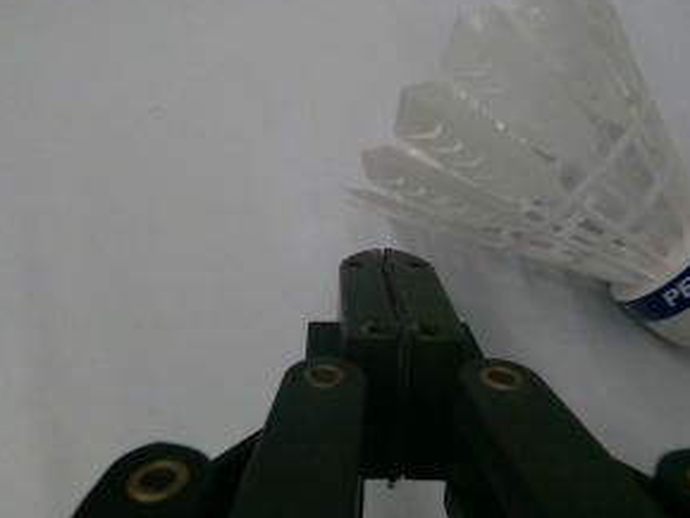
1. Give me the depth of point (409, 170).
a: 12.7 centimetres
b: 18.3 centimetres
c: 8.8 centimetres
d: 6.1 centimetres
c
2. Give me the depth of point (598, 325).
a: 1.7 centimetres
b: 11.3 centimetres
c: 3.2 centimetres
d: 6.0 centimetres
b
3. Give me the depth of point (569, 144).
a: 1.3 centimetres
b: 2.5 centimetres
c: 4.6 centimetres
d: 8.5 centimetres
d
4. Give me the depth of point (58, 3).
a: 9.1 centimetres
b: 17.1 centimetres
b
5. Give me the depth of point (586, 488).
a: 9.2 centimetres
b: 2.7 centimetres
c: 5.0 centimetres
c
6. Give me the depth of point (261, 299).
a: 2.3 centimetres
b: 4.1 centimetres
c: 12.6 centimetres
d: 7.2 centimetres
c
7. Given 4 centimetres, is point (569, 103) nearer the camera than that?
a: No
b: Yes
a
